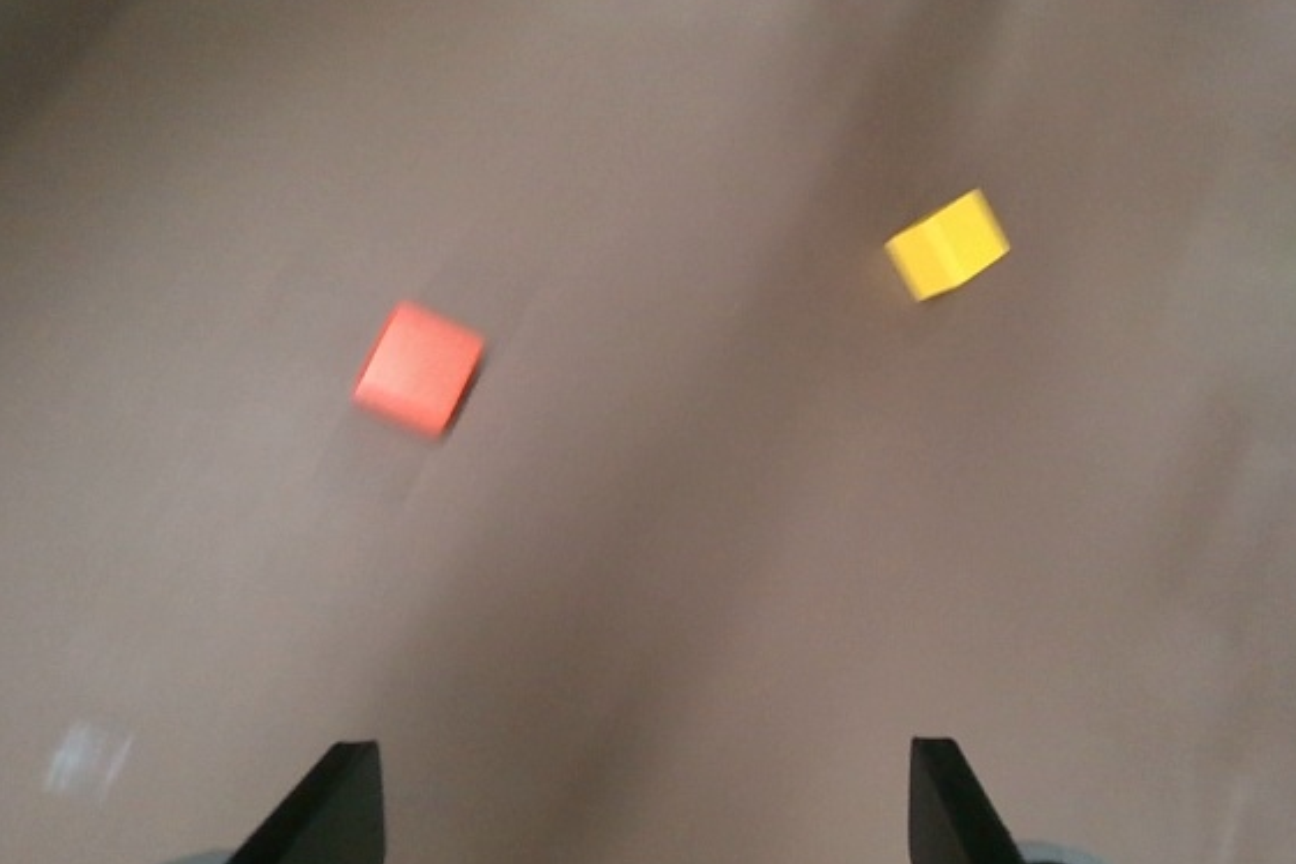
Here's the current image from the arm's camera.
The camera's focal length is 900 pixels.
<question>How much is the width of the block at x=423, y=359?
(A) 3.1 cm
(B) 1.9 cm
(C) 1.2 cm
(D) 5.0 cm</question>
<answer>D</answer>
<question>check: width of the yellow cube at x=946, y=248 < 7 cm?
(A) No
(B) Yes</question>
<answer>B</answer>
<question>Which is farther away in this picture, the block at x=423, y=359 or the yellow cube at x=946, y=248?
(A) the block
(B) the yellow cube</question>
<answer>B</answer>
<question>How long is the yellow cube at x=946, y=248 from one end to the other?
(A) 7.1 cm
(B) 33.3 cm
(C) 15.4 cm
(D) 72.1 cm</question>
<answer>A</answer>
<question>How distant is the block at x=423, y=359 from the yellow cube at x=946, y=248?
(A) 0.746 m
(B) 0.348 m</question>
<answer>B</answer>
